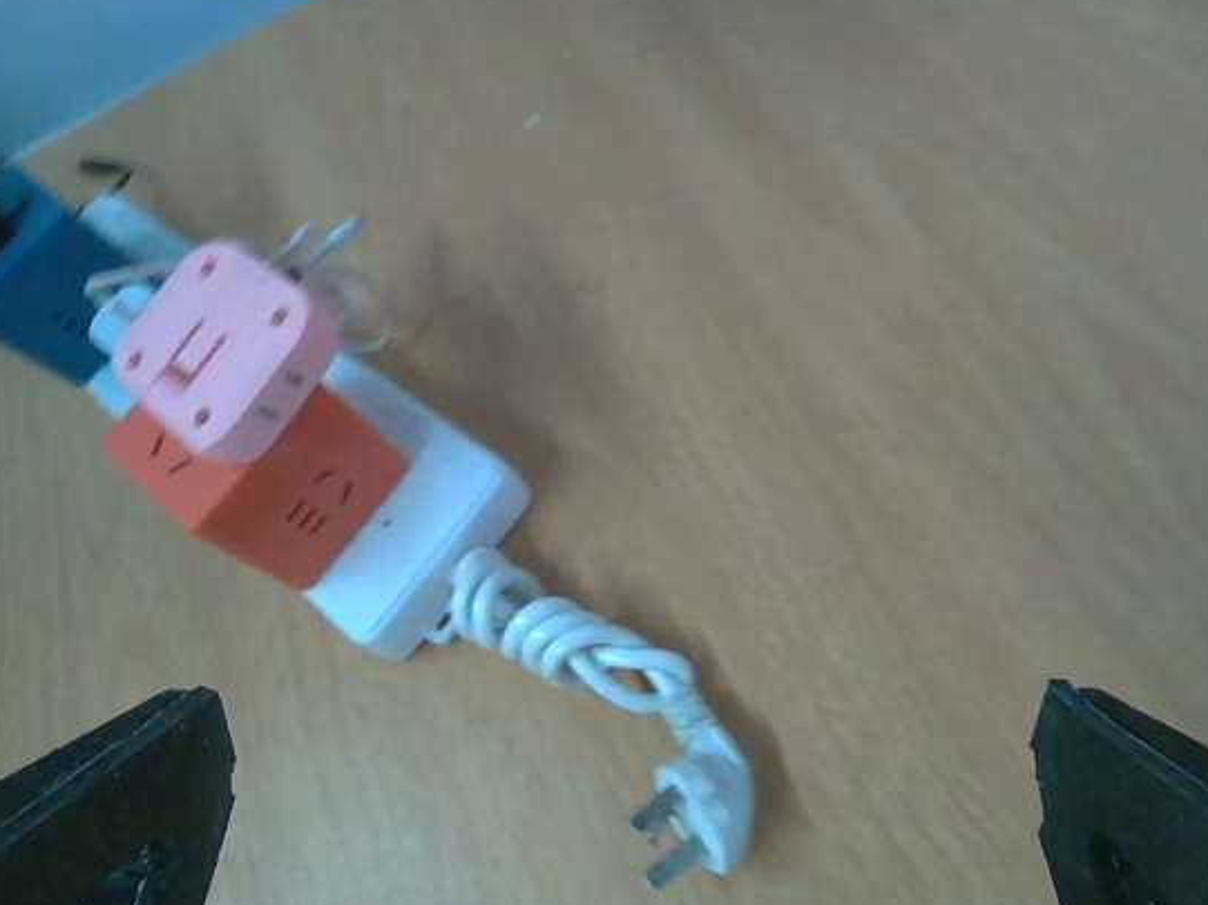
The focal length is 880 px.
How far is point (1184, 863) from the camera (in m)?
0.070
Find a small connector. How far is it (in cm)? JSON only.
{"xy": [702, 801], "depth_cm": 24.4}
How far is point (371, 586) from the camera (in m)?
0.297
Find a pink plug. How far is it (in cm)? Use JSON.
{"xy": [231, 345], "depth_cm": 25.5}
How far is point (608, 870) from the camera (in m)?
0.265
